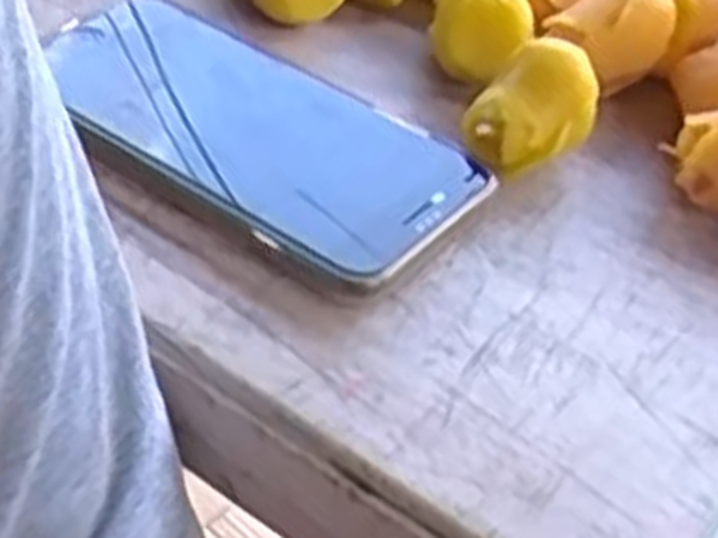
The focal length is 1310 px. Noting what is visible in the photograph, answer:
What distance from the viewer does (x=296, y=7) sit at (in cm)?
47.1

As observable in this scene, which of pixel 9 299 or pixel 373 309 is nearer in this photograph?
pixel 9 299

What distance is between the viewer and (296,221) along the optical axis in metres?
0.39

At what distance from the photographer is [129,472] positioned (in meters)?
0.34

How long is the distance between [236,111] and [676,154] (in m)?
0.14

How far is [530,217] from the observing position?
42.0 centimetres

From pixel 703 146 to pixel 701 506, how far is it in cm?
12.7

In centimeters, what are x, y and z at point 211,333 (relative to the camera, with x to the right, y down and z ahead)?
(-4.2, 1.8, 36.6)

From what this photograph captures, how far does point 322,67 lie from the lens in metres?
0.46

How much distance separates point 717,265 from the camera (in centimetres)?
41.8

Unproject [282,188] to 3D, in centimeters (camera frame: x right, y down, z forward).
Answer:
(-2.3, -2.4, 39.6)

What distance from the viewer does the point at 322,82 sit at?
1.460 ft

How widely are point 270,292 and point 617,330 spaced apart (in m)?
0.10

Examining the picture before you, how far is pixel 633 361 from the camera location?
0.38 m

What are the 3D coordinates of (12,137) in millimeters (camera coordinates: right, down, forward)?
(-71, -27, 263)

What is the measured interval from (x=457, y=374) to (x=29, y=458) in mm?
122

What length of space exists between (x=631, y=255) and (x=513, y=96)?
0.06 meters

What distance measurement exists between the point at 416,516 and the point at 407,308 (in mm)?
68

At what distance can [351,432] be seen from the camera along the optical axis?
0.34 m
